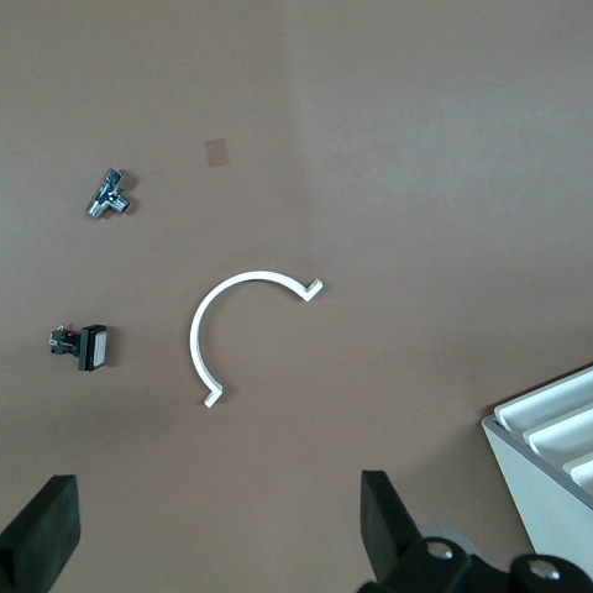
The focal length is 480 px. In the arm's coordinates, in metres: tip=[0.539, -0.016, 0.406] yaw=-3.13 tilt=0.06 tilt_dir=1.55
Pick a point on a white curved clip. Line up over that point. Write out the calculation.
White curved clip: pixel (307, 293)
Going straight down, the gripper lands at: (244, 305)
Offset right in the picture ≈ 0.072 m
Offset up in the picture ≈ 0.014 m
Picture right, in the arm's axes = (cos(yaw), sin(yaw)) = (cos(-3.13), sin(-3.13)) = (-1.000, -0.012)
Picture up, in the arm's axes = (-sin(yaw), cos(yaw)) = (0.012, -1.000)
Move = offset right * picture right + offset up * picture up = 0.072 * (-1.000, -0.012) + 0.014 * (0.012, -1.000) = (-0.072, -0.015) m
Target = tip + move = (0.539, -0.016) + (-0.072, -0.015) = (0.467, -0.031) m
Length of the move = sqrt((-0.072)^2 + (-0.015)^2) = 0.074 m
Lined up before the move (within 0.02 m)? 0.074 >= 0.02, so no
